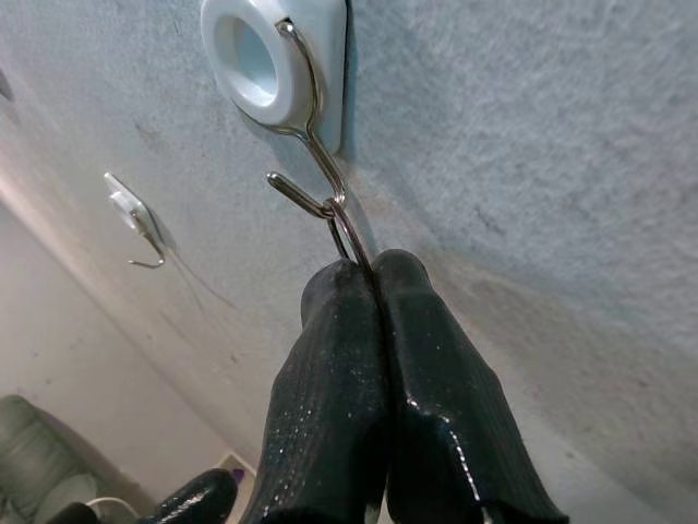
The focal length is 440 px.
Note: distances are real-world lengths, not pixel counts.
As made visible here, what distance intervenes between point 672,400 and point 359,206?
84 millimetres

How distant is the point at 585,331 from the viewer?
0.097 metres

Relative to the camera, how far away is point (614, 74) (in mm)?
63

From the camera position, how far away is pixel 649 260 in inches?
3.02

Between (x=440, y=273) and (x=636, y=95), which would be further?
(x=440, y=273)

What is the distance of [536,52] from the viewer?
6.7 centimetres

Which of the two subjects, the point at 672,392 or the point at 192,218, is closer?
the point at 672,392

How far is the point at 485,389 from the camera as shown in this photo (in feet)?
0.200

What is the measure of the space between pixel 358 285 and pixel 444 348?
2.9 cm

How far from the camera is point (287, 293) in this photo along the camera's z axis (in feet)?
0.663

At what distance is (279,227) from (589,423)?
4.57 inches

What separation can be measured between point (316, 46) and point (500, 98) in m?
0.037

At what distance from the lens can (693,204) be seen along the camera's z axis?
67 millimetres

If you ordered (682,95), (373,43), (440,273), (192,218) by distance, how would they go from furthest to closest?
(192,218)
(440,273)
(373,43)
(682,95)

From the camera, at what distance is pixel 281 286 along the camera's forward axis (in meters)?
0.203

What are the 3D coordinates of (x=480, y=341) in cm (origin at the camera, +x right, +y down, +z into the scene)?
(3.7, 2.4, 12.3)

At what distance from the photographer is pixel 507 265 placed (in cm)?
9.9

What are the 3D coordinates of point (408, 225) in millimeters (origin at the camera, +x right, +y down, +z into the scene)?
(16, -7, 112)

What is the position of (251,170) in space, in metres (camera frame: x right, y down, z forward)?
(-0.033, -0.029, 0.153)

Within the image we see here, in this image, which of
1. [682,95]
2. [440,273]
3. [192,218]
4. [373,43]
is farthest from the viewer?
[192,218]

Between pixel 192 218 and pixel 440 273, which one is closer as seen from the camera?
pixel 440 273

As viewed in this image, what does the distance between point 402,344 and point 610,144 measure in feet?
0.148

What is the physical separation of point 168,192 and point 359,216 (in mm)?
152
